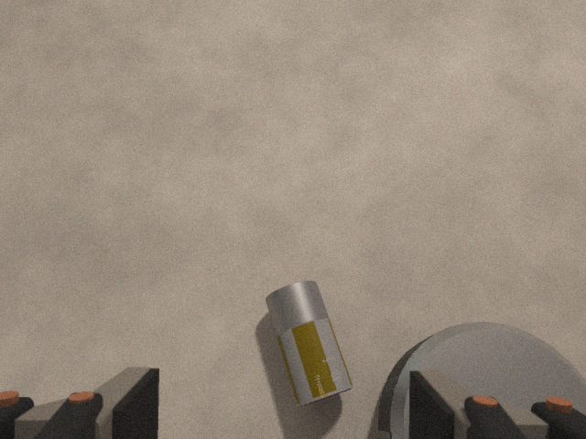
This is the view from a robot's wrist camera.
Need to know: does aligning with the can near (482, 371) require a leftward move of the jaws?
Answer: no
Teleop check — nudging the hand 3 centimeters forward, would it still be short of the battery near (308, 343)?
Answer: yes
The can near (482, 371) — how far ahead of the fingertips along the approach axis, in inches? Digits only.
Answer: 2.2
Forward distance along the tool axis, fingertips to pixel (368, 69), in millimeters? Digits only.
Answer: 166
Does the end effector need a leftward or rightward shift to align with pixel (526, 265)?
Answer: right
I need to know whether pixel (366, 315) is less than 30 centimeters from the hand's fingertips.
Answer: yes
